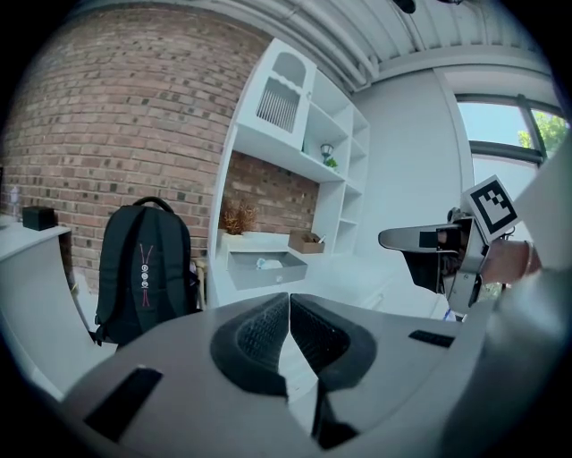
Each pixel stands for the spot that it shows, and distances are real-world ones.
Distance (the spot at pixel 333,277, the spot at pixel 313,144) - 0.90 metres
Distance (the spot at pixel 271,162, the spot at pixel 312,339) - 0.83 metres
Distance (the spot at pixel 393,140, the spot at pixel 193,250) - 1.63 metres
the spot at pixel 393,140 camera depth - 0.82 metres
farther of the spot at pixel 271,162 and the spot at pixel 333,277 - the spot at pixel 271,162
